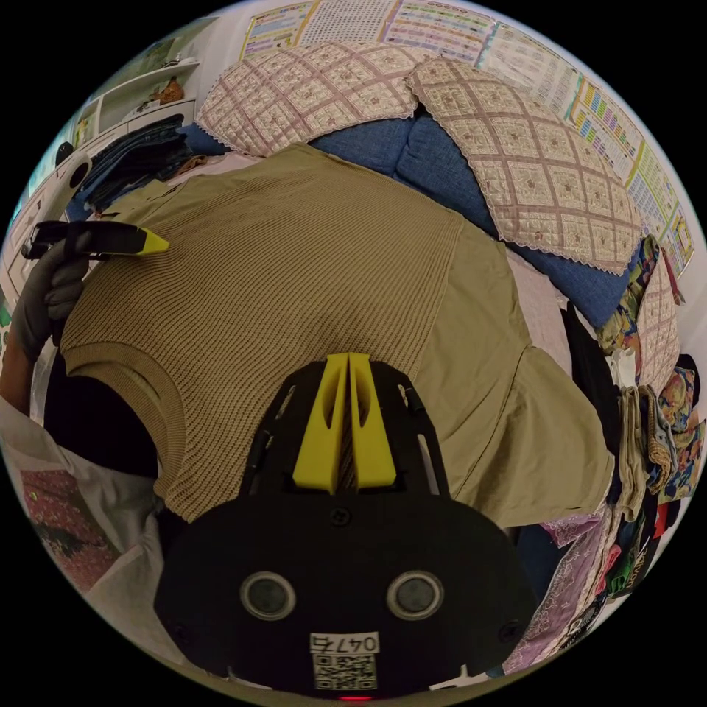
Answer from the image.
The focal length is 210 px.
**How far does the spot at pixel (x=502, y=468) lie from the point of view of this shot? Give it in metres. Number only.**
0.197

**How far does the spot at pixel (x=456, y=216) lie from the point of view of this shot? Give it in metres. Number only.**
0.486

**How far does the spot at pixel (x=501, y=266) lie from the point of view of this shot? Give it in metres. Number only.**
0.414

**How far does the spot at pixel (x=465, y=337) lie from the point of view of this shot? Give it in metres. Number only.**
0.258

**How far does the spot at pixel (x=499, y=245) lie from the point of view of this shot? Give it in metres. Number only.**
0.482

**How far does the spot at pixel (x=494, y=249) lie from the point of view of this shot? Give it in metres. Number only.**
0.454

